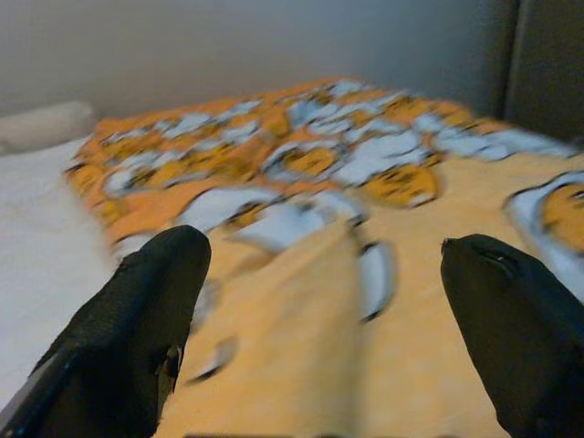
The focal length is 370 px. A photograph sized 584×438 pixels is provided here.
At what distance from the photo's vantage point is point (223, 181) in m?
0.58

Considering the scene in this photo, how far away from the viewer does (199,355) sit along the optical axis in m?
0.29

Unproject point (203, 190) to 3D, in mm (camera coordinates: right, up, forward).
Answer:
(-137, 42, 559)

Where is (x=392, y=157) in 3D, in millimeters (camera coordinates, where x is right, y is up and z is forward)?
(165, 103, 635)

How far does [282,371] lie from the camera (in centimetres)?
26.6

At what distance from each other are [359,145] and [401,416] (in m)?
0.52

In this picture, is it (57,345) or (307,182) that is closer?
(57,345)

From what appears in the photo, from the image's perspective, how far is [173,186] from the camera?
0.57 meters

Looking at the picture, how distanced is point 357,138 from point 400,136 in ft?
0.28

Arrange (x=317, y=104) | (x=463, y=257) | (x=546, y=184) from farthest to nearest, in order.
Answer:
(x=317, y=104)
(x=546, y=184)
(x=463, y=257)

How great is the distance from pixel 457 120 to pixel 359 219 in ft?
1.33

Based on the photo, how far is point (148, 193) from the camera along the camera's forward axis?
0.57 metres

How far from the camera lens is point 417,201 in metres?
0.50

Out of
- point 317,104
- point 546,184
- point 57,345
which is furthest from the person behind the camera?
point 317,104

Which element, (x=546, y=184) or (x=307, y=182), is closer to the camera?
(x=546, y=184)

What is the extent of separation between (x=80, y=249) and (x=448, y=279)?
0.59 metres

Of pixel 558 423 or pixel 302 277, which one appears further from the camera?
pixel 302 277

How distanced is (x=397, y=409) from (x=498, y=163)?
416mm

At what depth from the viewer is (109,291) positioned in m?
0.07

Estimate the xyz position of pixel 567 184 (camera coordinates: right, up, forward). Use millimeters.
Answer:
(341, 42, 467)

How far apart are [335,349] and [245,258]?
13.0 cm

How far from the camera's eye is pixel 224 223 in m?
0.48

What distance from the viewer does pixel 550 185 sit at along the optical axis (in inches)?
18.51
